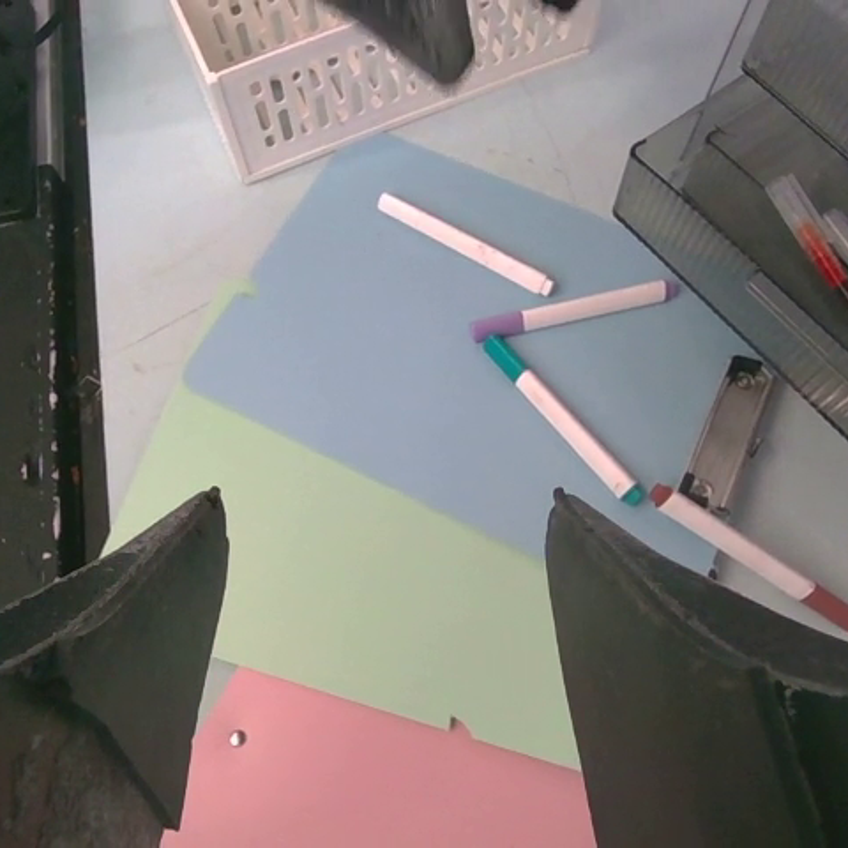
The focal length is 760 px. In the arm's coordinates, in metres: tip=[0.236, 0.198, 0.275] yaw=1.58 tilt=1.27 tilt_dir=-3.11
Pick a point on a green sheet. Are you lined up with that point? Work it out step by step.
Green sheet: at (384, 610)
Going straight down, the gripper lands at: (413, 642)
Gap right in the picture ≈ -0.015 m
Gap up in the picture ≈ 0.016 m
Picture right, in the arm's axes = (cos(yaw), sin(yaw)) = (cos(1.58), sin(1.58)) = (-0.009, 1.000)
Picture up, in the arm's axes = (-sin(yaw), cos(yaw)) = (-1.000, -0.009)
Move = gap right × picture right + gap up × picture up = -0.015 × (-0.009, 1.000) + 0.016 × (-1.000, -0.009) = (-0.016, -0.015) m
New position = tip + move = (0.236, 0.198) + (-0.016, -0.015) = (0.220, 0.183) m
Length of the move = √((-0.016)² + (-0.015)²) = 0.022 m
Lined up (within 0.02 m)? 0.022 ≥ 0.02, so no
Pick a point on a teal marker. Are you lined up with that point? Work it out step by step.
Teal marker: at (545, 401)
Going straight down, the gripper lands at: (413, 642)
Gap right in the picture ≈ 0.074 m
Gap up in the picture ≈ 0.127 m
Picture right, in the arm's axes = (cos(yaw), sin(yaw)) = (cos(1.58), sin(1.58)) = (-0.009, 1.000)
Picture up, in the arm's axes = (-sin(yaw), cos(yaw)) = (-1.000, -0.009)
Move = gap right × picture right + gap up × picture up = 0.074 × (-0.009, 1.000) + 0.127 × (-1.000, -0.009) = (-0.128, 0.073) m
New position = tip + move = (0.236, 0.198) + (-0.128, 0.073) = (0.108, 0.271) m
Length of the move = √((-0.128)² + 0.073²) = 0.147 m
Lined up (within 0.02 m)? 0.147 ≥ 0.02, so no
